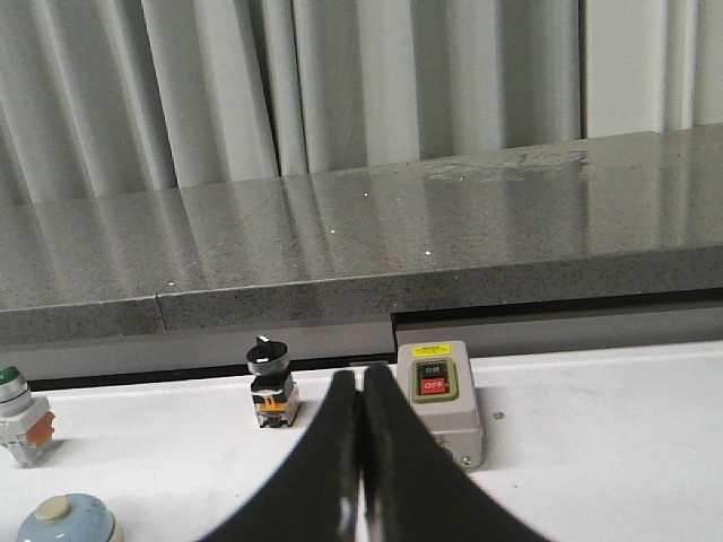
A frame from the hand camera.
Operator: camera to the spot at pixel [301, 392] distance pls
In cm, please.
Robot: 51.5 cm
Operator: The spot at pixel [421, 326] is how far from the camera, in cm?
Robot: 53.0 cm
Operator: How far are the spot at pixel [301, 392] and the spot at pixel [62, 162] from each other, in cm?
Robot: 97.0 cm
